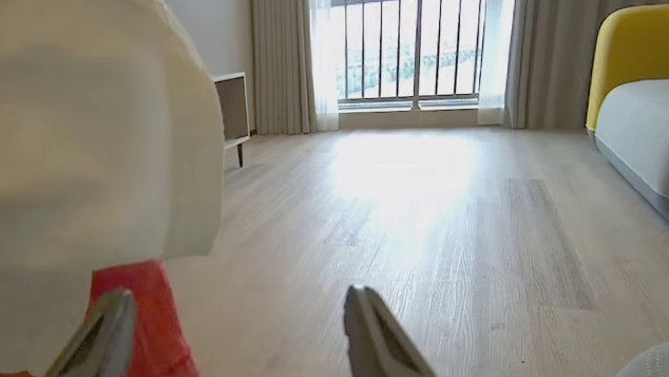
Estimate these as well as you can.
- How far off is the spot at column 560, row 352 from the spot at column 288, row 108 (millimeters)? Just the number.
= 2879
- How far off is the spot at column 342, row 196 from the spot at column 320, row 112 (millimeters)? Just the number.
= 1639
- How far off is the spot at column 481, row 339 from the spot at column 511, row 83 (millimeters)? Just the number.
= 2610
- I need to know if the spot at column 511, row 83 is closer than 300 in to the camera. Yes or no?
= Yes.
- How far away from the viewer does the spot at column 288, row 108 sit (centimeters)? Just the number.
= 372.8
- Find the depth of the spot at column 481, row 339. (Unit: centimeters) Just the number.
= 113.6
